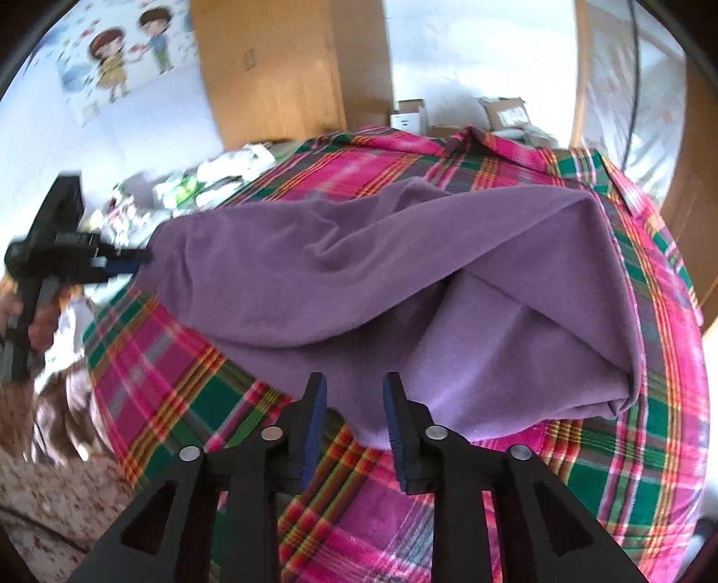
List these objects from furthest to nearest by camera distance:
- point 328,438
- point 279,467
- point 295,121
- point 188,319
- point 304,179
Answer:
1. point 295,121
2. point 304,179
3. point 188,319
4. point 328,438
5. point 279,467

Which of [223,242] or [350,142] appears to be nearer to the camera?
[223,242]

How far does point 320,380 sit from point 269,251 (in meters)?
0.175

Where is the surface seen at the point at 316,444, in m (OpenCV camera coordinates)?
(-0.013, 0.043, 0.079)

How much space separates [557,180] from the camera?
36.1 centimetres

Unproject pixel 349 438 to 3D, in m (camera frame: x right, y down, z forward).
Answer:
(-0.005, 0.081, 0.158)

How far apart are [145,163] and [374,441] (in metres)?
1.508

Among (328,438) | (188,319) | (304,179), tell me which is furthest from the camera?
(304,179)

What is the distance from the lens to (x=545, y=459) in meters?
0.125

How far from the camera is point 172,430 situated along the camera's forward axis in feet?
0.546

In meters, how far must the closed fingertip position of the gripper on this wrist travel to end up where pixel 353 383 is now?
0.030

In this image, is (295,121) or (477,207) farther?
(295,121)

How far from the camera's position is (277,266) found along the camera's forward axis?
23.0 centimetres

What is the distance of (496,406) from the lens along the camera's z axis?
13.9cm

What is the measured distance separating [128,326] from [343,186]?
1.142ft

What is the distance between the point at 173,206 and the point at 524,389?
1.067 meters

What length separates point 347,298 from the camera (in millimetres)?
174

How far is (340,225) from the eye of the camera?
0.263 m

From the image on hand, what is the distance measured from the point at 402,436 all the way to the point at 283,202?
276 millimetres

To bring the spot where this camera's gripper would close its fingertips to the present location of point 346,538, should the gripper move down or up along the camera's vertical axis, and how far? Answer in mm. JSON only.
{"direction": "down", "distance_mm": 93}

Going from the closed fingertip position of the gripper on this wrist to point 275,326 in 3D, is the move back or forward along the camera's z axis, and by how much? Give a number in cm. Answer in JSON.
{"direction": "forward", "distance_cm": 6.1}

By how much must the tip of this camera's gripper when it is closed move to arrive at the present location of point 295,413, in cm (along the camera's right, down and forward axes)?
(-2.2, -0.2, -4.5)

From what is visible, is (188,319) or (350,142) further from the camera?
(350,142)

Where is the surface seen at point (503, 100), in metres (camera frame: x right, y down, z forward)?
(0.669, -0.956, 0.863)

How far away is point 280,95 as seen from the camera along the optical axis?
87.8 cm

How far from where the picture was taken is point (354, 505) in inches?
5.10

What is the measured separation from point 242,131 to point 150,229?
0.756 meters
